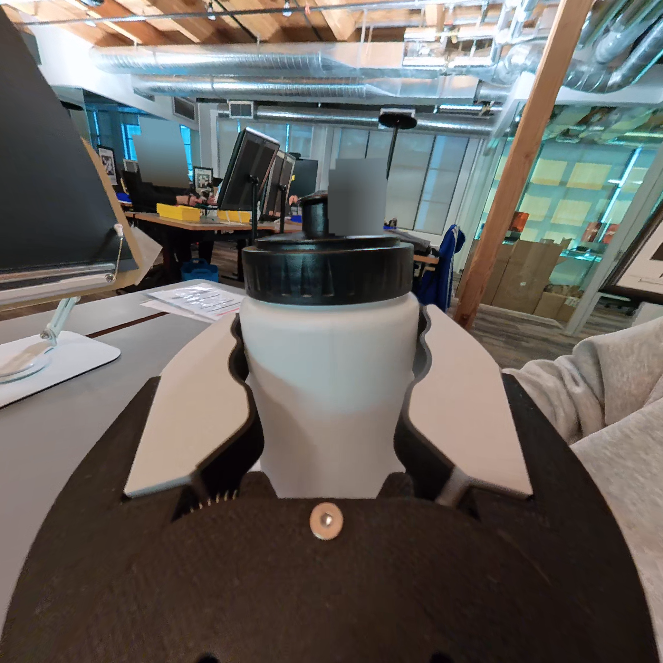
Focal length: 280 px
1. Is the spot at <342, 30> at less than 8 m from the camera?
yes
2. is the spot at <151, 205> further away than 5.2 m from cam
no
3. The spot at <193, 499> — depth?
0.06 m
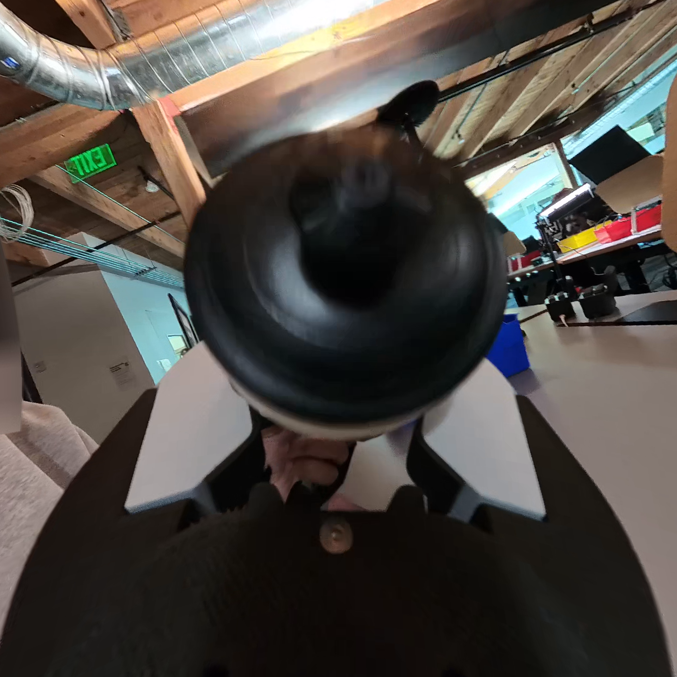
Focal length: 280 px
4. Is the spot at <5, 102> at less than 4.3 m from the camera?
yes
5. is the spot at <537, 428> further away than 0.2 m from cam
no
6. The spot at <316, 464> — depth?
0.20 m
